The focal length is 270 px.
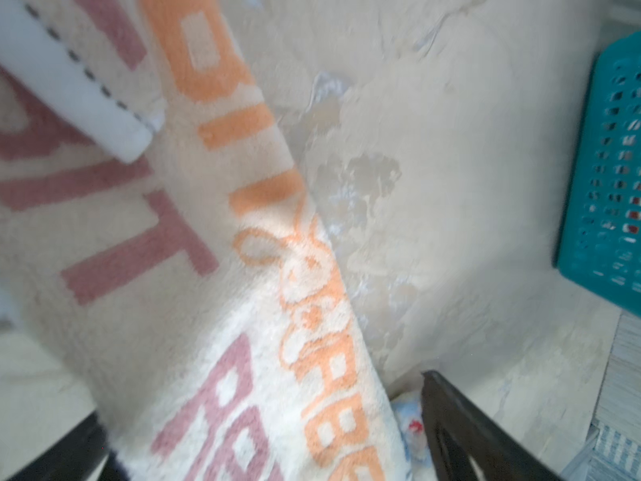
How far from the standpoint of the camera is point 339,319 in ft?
0.54

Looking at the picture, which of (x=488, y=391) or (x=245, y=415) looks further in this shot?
(x=488, y=391)

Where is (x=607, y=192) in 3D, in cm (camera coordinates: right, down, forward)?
(24.0, -3.8, 25.5)

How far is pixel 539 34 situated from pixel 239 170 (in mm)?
241

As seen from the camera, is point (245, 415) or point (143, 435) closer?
point (143, 435)

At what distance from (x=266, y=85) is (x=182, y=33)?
1.42 inches

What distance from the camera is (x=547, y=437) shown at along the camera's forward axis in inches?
16.65

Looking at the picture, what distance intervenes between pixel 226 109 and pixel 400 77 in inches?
3.94

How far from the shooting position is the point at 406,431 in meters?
0.21

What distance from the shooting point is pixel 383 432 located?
0.20 meters

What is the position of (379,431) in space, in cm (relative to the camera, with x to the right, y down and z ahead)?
(4.0, 12.7, 20.0)

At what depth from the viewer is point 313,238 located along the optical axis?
14.5cm

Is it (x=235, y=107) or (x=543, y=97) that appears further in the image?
(x=543, y=97)

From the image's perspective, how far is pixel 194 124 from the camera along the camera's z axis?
0.10 meters

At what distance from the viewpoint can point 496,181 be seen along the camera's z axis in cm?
22.2

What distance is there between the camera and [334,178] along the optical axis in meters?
0.14

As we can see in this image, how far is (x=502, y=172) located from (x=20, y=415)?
308mm
